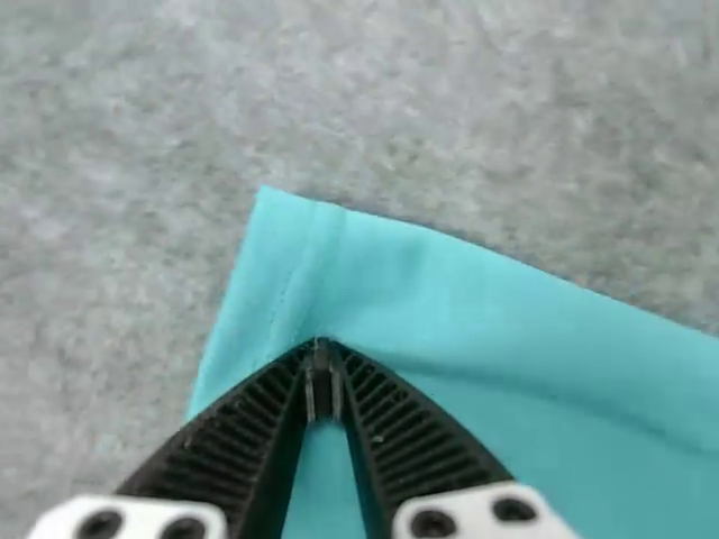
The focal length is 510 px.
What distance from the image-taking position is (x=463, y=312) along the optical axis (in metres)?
0.120

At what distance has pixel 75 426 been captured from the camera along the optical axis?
4.85 inches

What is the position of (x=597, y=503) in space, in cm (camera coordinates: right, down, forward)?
(5.9, 5.6, 12.2)

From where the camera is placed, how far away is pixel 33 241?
0.122 meters

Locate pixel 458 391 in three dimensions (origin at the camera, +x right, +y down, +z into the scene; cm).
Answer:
(2.7, 3.0, 12.4)

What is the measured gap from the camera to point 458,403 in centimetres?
12.4

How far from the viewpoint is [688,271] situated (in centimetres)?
12.3

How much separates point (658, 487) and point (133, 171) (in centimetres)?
14.5

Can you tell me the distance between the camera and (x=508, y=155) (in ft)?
0.399

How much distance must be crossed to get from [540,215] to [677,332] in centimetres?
4.2

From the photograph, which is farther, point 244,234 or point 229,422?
point 244,234

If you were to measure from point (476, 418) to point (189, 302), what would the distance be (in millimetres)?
74

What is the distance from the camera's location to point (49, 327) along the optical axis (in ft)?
0.401

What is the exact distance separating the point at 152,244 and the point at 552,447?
4.20 inches

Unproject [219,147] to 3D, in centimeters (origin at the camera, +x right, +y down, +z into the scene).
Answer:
(-3.0, -2.8, 12.1)

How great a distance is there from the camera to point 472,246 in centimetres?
12.1

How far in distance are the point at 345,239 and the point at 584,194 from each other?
0.058 m

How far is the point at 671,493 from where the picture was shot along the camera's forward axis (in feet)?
0.397

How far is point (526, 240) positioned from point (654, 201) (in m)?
0.032

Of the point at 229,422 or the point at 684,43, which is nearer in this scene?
the point at 229,422

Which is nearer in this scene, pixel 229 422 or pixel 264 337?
pixel 229 422
